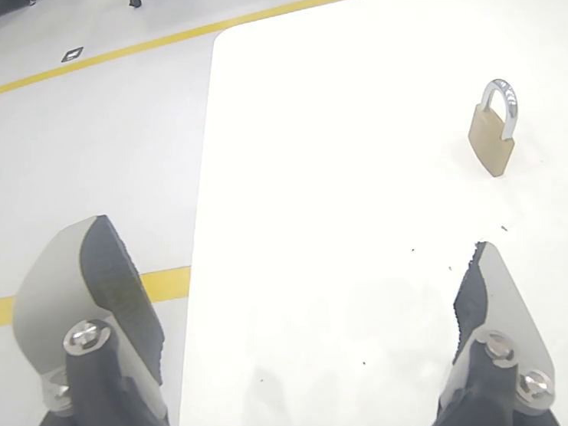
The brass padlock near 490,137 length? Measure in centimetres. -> around 6.5 centimeters
